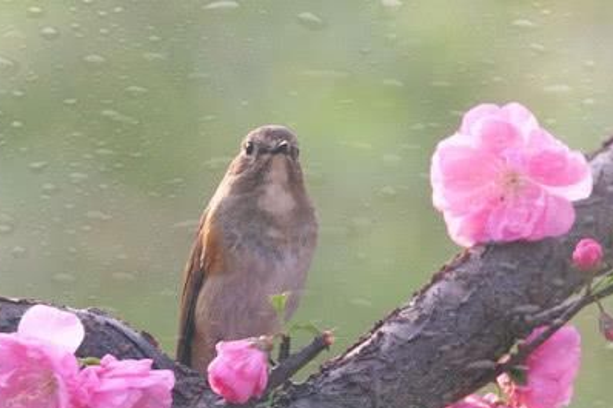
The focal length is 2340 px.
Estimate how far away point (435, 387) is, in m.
0.723
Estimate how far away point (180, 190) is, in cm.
114.2
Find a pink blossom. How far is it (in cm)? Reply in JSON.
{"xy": [505, 177], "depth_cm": 72.1}
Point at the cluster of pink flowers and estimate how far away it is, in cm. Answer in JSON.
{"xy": [65, 396], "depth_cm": 65.1}
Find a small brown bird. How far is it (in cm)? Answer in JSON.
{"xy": [248, 248], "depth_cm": 91.9}
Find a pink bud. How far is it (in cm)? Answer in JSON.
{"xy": [239, 370], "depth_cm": 67.9}
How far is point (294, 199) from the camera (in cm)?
93.0
